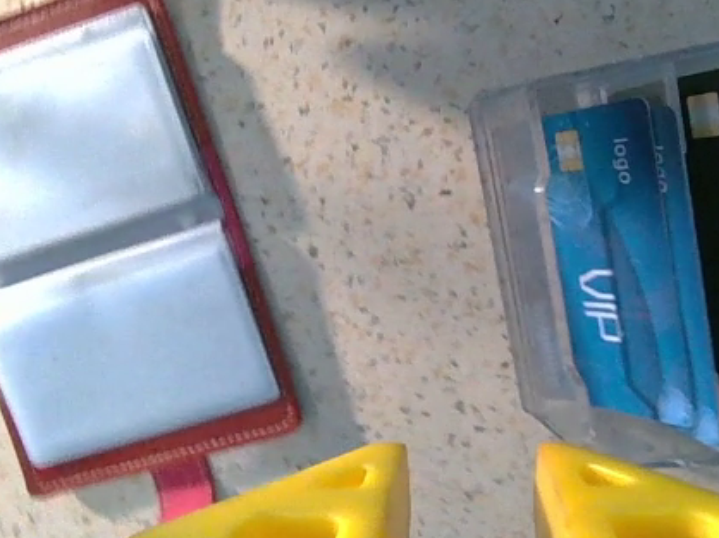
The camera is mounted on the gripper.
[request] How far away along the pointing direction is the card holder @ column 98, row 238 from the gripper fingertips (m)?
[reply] 0.126 m
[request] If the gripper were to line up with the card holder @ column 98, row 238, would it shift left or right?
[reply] left
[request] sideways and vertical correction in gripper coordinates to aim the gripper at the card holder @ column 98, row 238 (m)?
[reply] left: 0.121 m, down: 0.028 m
